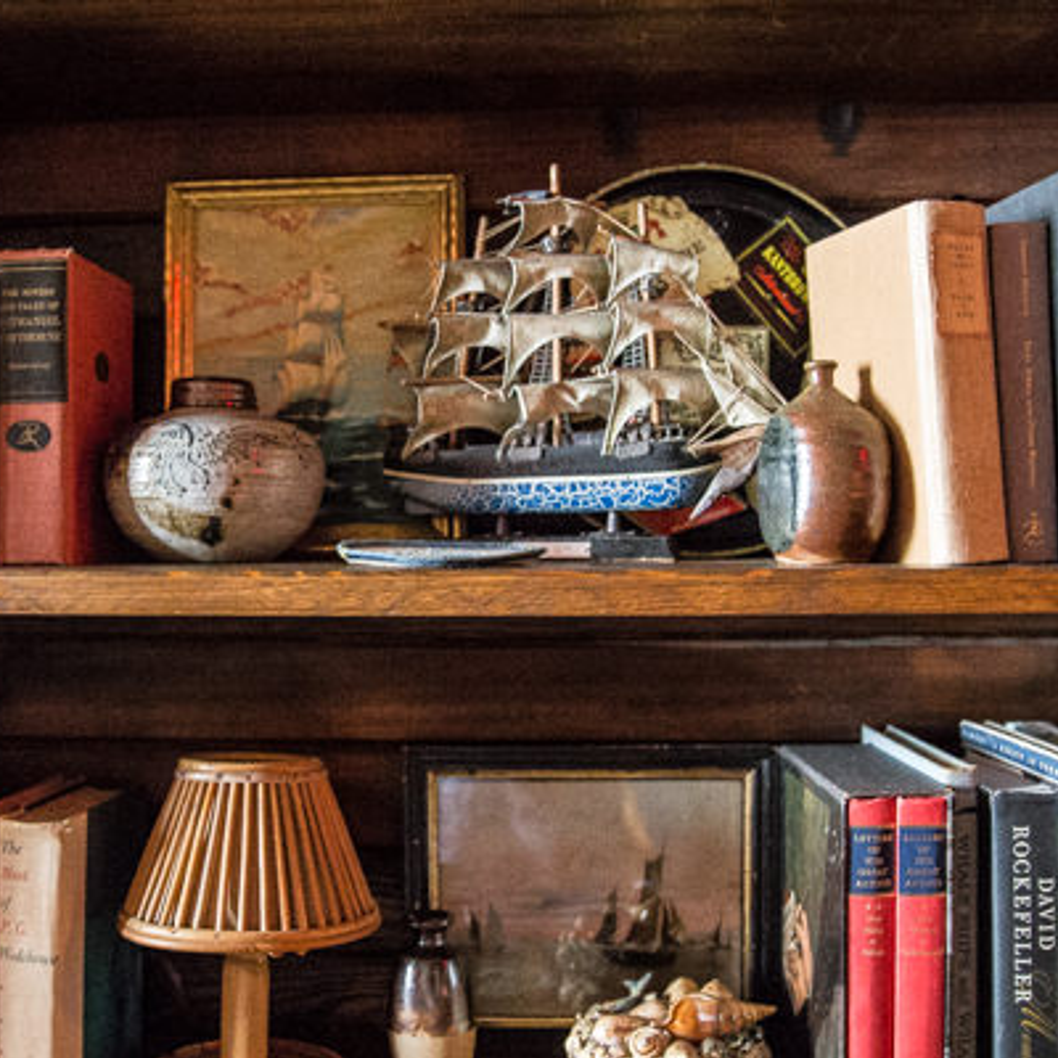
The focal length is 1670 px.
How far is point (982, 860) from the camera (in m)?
1.03
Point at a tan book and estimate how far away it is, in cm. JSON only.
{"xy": [921, 371], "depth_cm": 100.4}
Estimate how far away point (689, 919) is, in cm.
121.1
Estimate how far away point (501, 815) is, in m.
1.22
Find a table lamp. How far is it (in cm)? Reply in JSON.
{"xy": [249, 913], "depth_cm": 105.0}
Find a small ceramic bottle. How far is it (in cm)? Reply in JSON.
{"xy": [215, 477], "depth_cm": 108.4}
